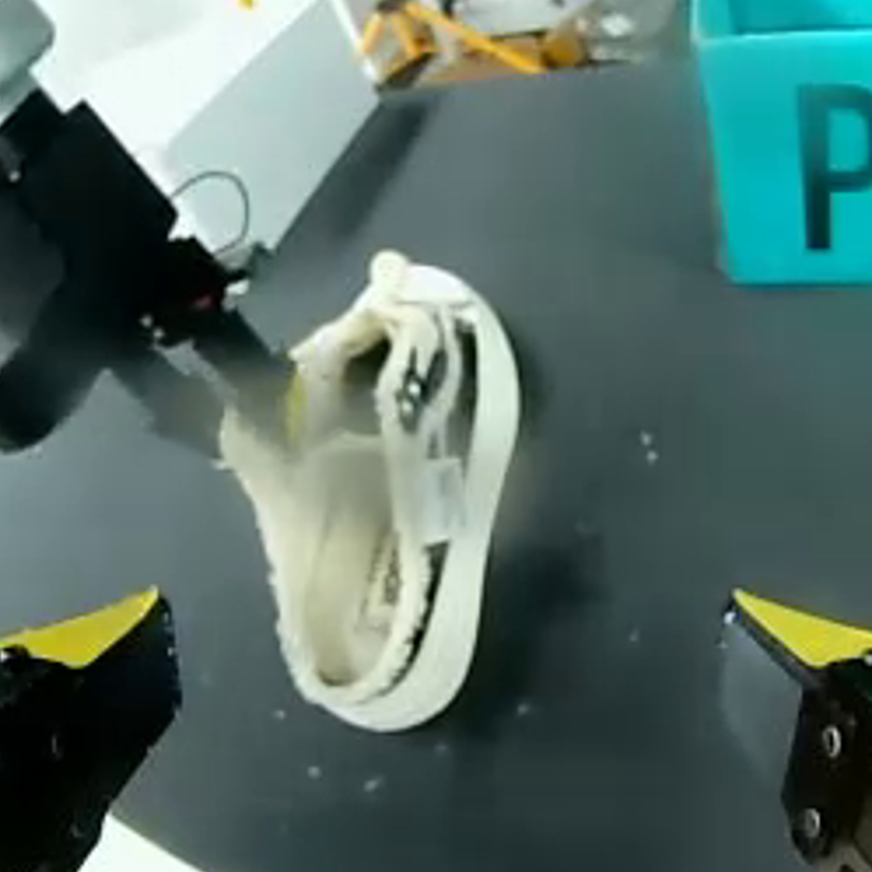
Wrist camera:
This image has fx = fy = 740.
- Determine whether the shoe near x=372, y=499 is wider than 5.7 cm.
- yes
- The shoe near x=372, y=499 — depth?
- approximately 12.9 in
